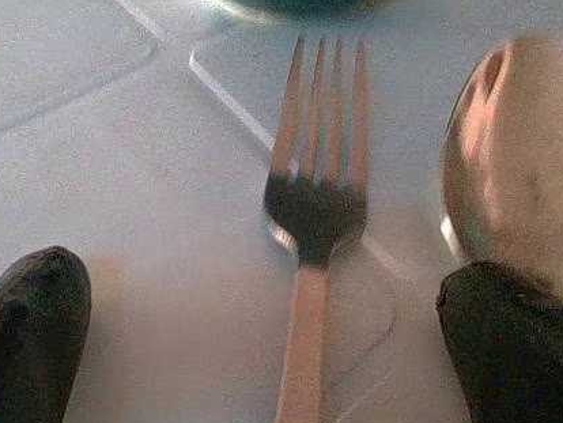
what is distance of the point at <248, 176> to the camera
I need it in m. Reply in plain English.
From the viewpoint of this photo, the point at <248, 176> is 0.130 m away.
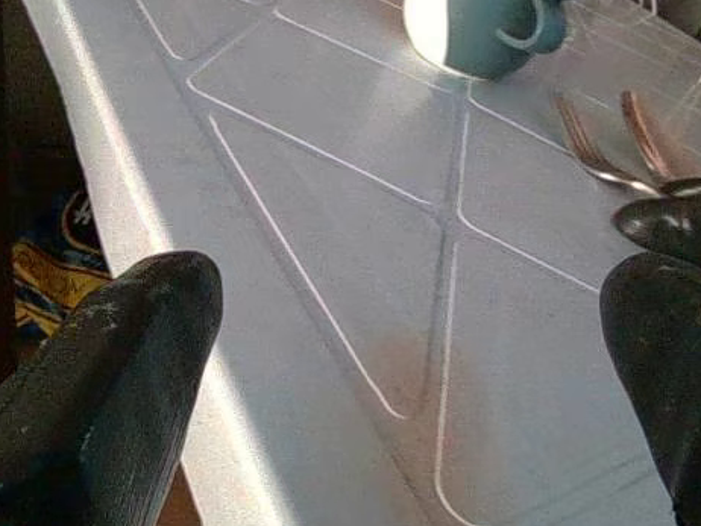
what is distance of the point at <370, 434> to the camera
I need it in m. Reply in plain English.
From the viewpoint of this photo, the point at <370, 434> is 0.133 m away.
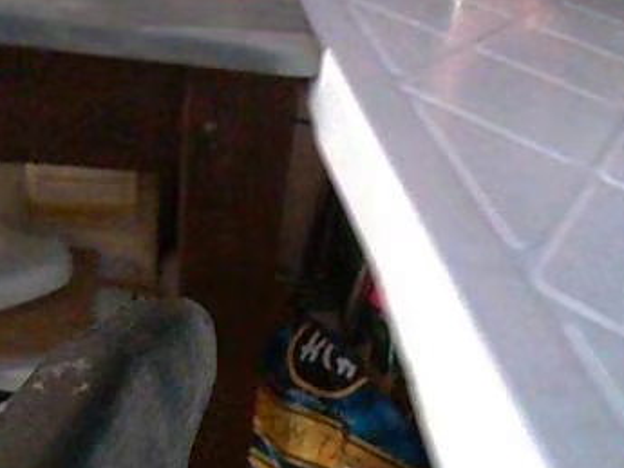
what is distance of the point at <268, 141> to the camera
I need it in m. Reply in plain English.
From the viewpoint of this photo, the point at <268, 141> is 0.423 m away.
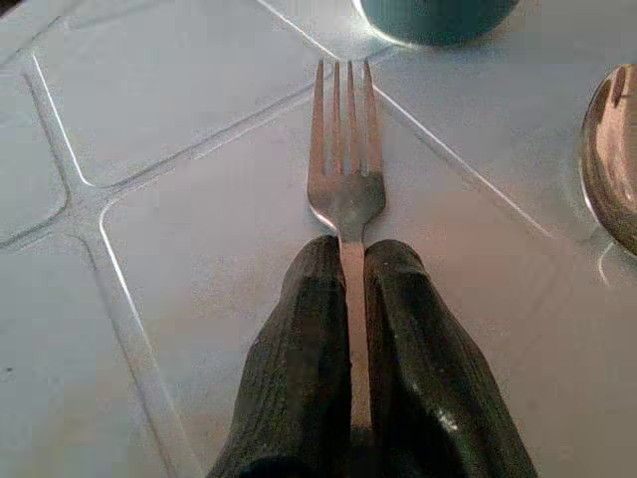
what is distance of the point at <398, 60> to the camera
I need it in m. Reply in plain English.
From the viewpoint of this photo, the point at <398, 60> is 0.162 m away.
